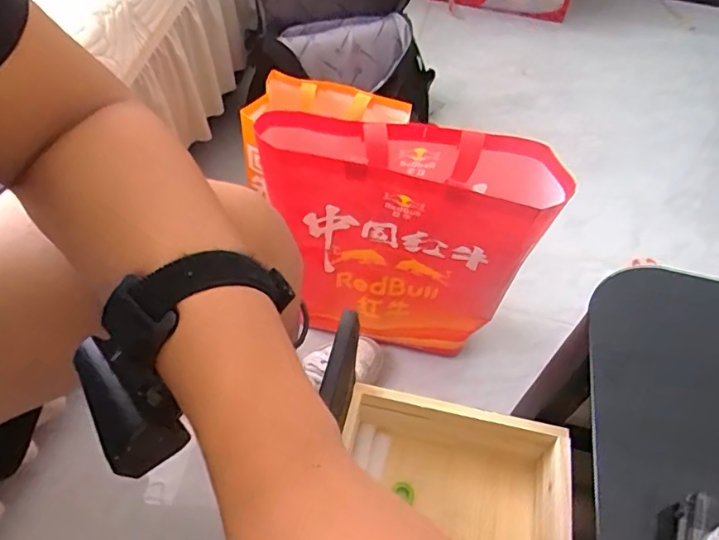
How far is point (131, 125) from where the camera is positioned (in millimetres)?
261

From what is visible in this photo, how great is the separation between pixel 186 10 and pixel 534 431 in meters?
0.84

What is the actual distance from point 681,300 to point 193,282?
49.9cm

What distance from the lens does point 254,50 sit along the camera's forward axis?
111.1 cm

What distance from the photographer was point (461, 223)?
1.982 ft

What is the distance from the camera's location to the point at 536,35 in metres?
1.85

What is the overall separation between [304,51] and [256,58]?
10.3 centimetres

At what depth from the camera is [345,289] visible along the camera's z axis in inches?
32.55

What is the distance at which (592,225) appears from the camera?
1.12 m

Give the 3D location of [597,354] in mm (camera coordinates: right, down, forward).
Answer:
(258, 92, 577)

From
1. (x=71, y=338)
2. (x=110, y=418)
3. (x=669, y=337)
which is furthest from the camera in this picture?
(x=669, y=337)

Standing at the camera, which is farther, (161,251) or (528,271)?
(528,271)

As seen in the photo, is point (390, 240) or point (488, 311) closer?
point (390, 240)

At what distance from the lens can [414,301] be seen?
0.82 metres

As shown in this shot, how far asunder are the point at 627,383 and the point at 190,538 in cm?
58.4

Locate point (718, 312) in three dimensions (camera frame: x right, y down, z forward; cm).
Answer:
(35.6, 4.2, 52.8)

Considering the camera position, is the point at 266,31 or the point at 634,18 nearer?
the point at 266,31

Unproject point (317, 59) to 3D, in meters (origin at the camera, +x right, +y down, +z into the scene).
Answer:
(-0.088, -0.438, 1.109)

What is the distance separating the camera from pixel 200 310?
221 millimetres

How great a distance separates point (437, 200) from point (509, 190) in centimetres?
11.8

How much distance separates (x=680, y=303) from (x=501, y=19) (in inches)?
71.98

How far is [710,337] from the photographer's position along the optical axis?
0.54 meters

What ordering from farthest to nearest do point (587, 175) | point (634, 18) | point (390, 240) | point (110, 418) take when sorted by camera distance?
point (634, 18), point (587, 175), point (390, 240), point (110, 418)
